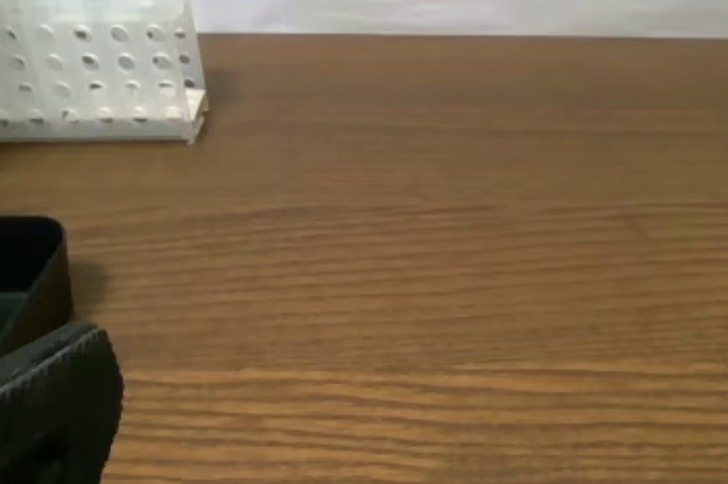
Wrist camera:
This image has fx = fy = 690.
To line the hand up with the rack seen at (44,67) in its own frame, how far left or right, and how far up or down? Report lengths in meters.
0.253 m left, 0.076 m down
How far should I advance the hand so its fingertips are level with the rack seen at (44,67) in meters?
0.317 m
